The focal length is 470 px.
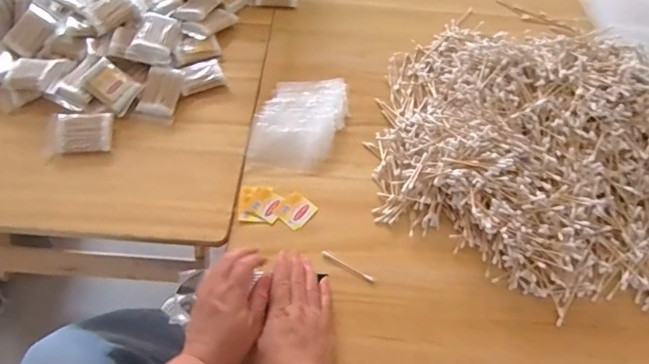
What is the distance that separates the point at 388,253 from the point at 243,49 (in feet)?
1.44

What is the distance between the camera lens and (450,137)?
0.64 m

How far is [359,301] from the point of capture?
1.888 feet

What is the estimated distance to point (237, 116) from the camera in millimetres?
721

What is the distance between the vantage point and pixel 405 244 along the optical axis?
0.62m

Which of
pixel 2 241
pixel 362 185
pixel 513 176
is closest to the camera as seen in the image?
pixel 513 176

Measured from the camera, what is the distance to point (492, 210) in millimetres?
582

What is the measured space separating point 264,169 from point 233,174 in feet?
0.15

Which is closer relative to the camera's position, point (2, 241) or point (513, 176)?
point (513, 176)

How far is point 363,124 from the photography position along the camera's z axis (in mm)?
715

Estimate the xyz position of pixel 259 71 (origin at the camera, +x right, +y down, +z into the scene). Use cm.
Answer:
(-10.7, -18.2, 78.2)

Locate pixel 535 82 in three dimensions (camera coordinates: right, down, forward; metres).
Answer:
(0.302, -0.143, 0.679)

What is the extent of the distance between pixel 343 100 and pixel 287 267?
0.955ft

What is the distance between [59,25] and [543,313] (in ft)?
2.66

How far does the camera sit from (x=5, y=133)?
0.70m

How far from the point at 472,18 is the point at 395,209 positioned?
44.5cm

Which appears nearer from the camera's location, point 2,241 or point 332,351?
point 332,351

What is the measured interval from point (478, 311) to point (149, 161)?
48.0 centimetres

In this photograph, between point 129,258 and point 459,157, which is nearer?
point 459,157

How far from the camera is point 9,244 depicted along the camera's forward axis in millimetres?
1076

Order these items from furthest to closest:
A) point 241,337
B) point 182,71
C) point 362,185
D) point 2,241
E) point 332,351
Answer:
point 2,241, point 182,71, point 362,185, point 332,351, point 241,337

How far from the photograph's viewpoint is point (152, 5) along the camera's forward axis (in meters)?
0.78

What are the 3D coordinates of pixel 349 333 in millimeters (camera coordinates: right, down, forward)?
(29, 176, 550)
